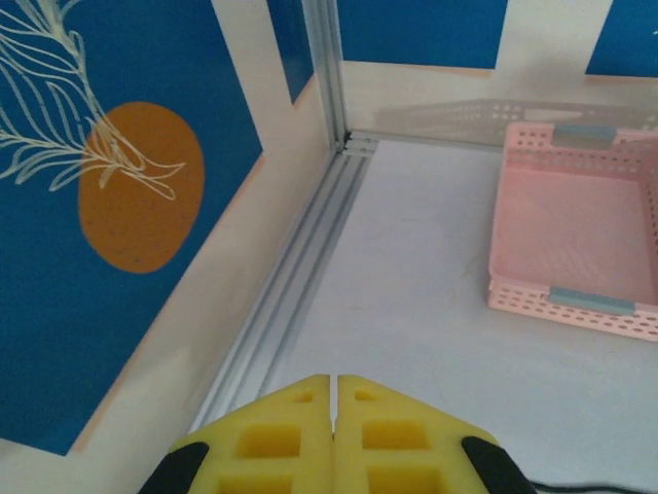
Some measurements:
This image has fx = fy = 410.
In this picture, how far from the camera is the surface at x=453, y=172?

67.4 centimetres

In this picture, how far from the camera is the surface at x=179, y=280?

45.1 centimetres

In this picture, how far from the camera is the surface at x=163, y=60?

37.1 centimetres

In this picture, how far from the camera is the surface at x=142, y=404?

43.1 centimetres

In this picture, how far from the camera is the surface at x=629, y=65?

55.4 centimetres

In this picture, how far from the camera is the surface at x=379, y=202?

65.6 centimetres

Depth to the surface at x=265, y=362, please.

52.8 centimetres

